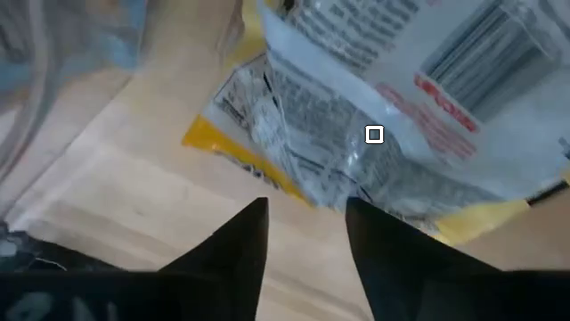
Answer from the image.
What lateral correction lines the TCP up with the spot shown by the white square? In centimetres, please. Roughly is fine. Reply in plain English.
Relative to the jaws, the side-to-side position of the spot shown by the white square is 3 centimeters to the right.
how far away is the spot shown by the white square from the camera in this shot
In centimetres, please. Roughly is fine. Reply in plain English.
The distance between the lens and the spot shown by the white square is 12 centimeters.
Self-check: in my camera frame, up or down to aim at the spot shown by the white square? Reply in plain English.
In the wrist camera frame, the gripper points at the spot shown by the white square by going up.
